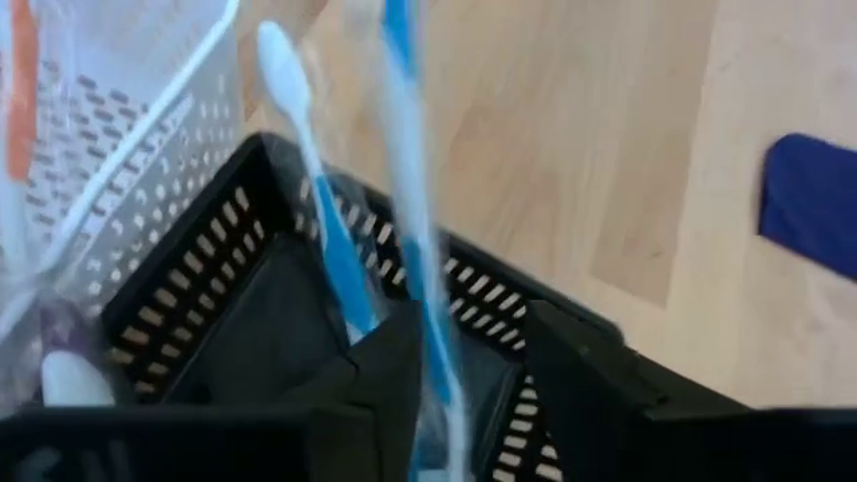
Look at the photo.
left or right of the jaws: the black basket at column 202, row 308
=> left
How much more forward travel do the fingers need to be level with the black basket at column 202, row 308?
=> 4.6 centimetres
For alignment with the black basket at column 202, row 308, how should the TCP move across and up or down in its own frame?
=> left 9.6 centimetres, then down 2.4 centimetres
